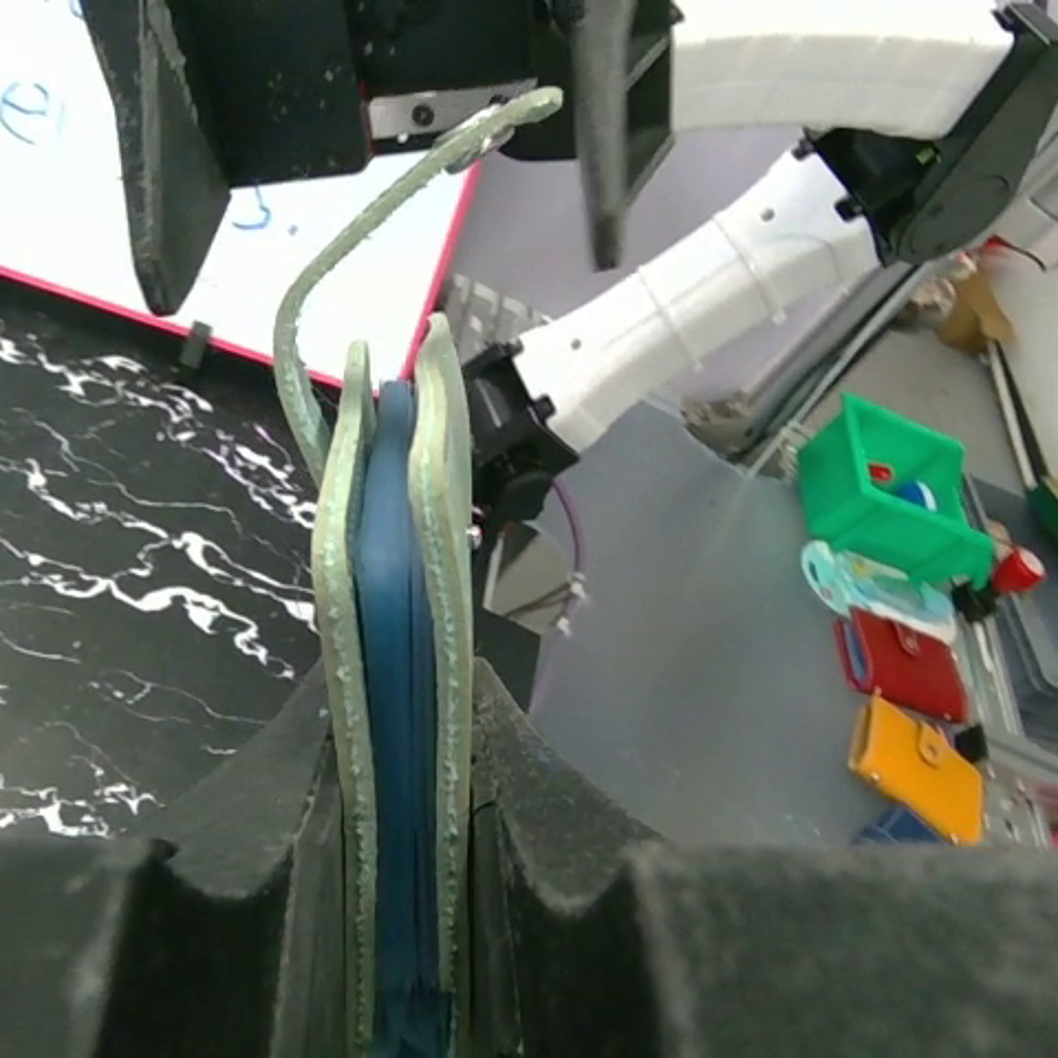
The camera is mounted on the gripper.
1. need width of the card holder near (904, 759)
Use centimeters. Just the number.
11.3
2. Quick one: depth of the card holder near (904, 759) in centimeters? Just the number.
71.9
